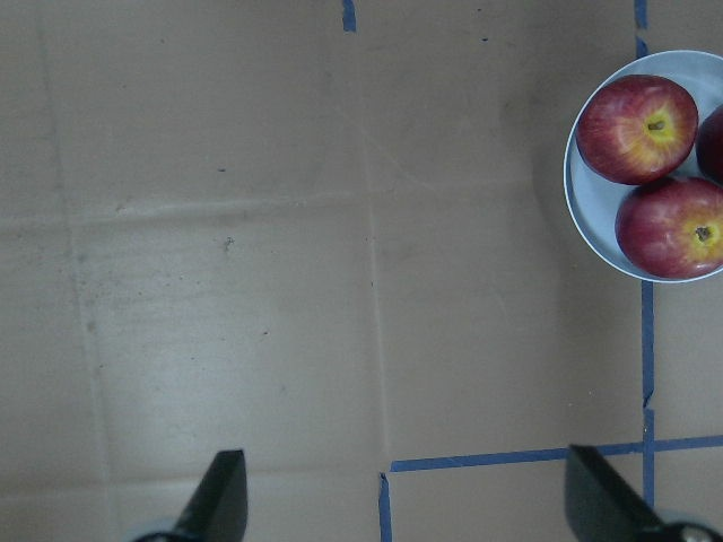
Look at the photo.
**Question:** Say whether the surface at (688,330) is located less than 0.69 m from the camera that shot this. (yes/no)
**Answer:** Yes

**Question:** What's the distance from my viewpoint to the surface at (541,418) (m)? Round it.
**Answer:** 0.46 m

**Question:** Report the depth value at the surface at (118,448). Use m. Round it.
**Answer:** 0.46 m

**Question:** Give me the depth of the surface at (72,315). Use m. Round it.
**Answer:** 0.45 m

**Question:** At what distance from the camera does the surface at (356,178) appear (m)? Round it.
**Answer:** 0.44 m

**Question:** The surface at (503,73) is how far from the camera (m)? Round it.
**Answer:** 0.42 m

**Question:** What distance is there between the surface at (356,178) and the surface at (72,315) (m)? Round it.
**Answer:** 0.27 m

